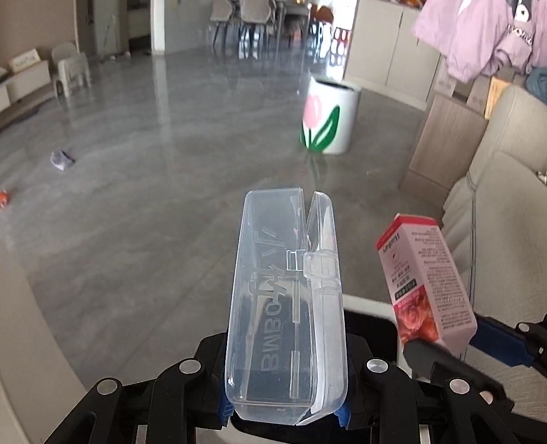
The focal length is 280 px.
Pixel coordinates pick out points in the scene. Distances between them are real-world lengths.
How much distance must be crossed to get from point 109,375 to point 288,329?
60.3cm

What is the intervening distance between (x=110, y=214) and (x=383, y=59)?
2.152m

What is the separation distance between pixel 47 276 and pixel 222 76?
1982 millimetres

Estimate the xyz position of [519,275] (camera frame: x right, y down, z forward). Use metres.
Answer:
(0.355, 0.066, 0.279)

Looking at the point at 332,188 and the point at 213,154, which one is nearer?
the point at 332,188

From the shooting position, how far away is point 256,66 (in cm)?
237.0

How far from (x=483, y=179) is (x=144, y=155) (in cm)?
120.6

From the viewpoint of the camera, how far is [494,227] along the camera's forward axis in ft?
1.360

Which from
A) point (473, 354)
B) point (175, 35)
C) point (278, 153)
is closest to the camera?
point (473, 354)

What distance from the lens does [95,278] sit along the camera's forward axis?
2.059ft

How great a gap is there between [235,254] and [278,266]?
0.654 metres

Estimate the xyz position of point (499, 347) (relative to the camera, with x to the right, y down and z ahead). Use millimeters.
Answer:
(111, 58, 92)

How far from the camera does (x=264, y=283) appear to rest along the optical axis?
7.7 centimetres

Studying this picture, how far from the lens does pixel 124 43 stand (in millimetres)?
3161

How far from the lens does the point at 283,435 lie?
0.691ft

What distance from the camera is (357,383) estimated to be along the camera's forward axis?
67 millimetres

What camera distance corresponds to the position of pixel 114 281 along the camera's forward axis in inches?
24.74

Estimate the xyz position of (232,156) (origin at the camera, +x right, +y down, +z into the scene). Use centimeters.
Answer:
(-16.1, -26.1, 108.1)

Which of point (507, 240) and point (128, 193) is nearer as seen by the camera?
point (507, 240)

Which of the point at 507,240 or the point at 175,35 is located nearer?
the point at 507,240

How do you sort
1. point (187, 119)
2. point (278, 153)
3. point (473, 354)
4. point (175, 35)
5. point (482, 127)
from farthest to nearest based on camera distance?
point (175, 35), point (187, 119), point (278, 153), point (482, 127), point (473, 354)

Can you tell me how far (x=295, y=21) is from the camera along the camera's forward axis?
314.6 cm

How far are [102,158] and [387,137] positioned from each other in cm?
141.3
